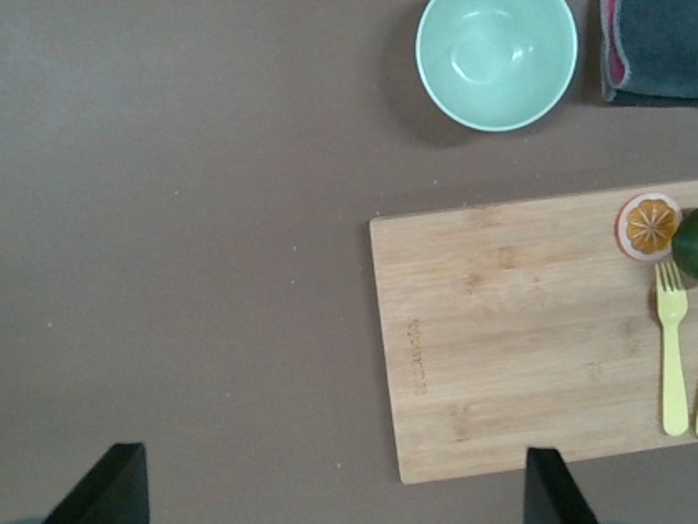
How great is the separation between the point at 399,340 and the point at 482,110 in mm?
201

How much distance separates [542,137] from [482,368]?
0.202 m

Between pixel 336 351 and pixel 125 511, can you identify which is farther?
pixel 336 351

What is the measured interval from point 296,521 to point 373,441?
0.340 feet

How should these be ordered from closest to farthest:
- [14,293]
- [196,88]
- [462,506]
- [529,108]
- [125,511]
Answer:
[125,511] → [529,108] → [196,88] → [14,293] → [462,506]

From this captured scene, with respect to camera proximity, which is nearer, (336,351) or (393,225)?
(393,225)

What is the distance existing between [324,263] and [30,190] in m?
0.248

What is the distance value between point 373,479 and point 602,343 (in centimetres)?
23.7

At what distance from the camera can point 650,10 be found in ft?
1.584

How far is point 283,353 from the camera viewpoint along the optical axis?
1.851 ft

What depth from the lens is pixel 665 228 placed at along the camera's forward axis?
519 mm

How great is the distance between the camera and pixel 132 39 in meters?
0.510

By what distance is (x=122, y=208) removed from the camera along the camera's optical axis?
0.539 meters

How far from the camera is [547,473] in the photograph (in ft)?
0.438

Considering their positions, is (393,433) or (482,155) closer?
(482,155)

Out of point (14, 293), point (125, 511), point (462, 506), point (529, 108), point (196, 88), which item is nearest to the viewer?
point (125, 511)

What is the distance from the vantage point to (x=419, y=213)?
52.7 cm

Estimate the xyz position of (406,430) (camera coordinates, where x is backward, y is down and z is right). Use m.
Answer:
(-0.565, 0.146, 0.051)

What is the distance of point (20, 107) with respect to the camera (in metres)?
0.522

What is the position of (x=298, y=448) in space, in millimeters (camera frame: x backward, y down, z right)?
(-583, 165, -44)

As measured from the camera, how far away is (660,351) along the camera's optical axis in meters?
0.548

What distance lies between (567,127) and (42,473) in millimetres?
545

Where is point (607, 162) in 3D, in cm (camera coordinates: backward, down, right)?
(-52.7, -8.4, 21.8)
